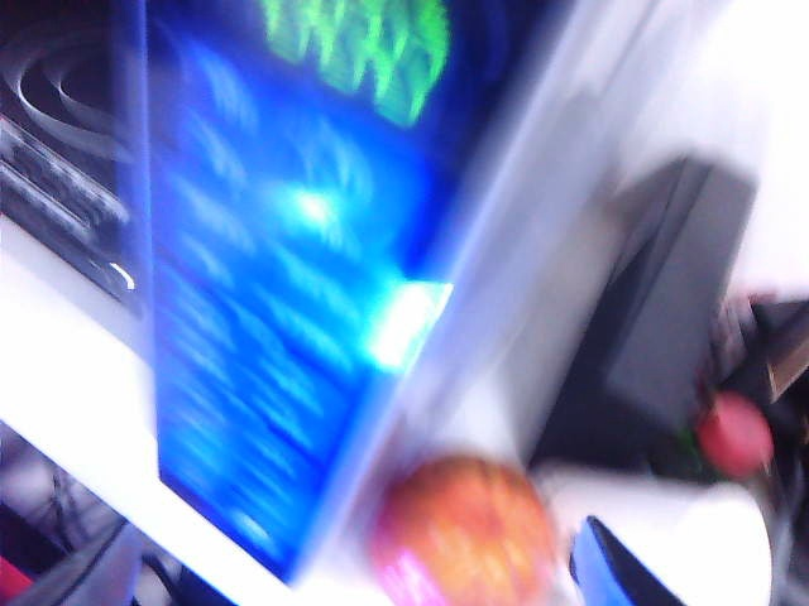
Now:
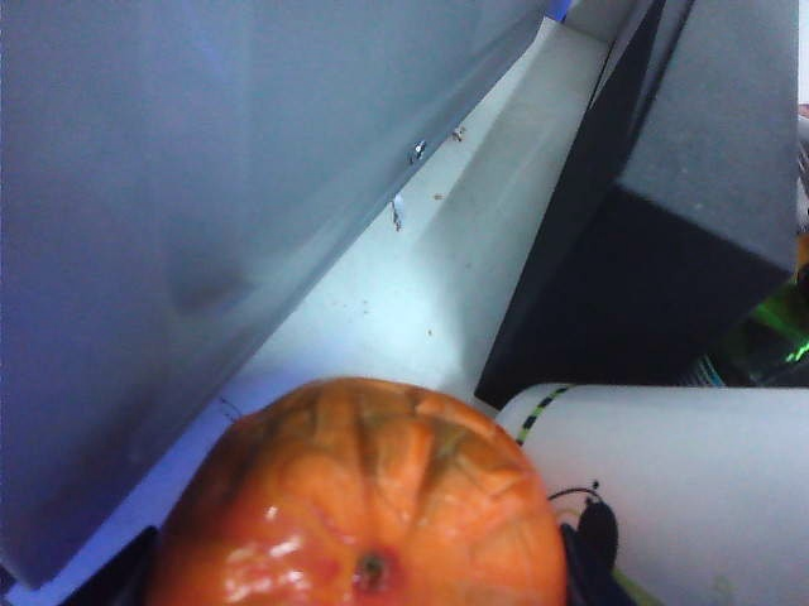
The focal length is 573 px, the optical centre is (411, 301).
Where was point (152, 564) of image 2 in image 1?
on the gripper
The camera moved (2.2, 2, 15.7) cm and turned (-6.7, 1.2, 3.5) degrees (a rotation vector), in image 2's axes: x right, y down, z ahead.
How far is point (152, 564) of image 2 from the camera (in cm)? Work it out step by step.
In image 1: it moves with the camera, so can't triangulate
Depth by eye ≈ 8.2 cm
